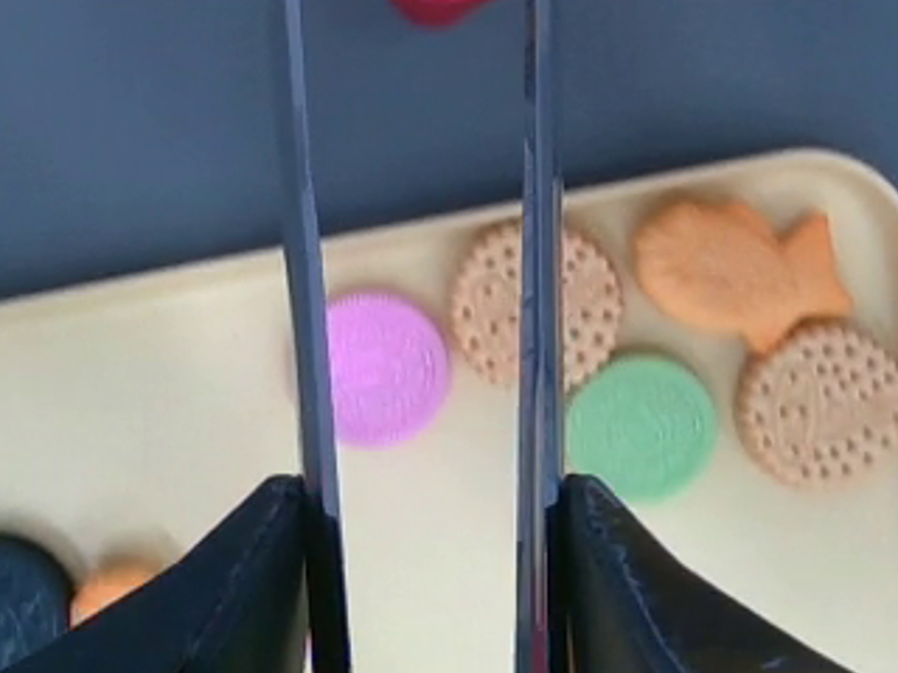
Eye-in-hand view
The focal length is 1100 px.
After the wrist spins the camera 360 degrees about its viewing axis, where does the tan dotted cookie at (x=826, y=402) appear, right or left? right
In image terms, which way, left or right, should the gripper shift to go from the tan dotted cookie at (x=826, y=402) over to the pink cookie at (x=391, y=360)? left
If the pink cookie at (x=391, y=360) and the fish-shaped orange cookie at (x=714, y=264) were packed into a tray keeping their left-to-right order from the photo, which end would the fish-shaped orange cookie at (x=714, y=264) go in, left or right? right
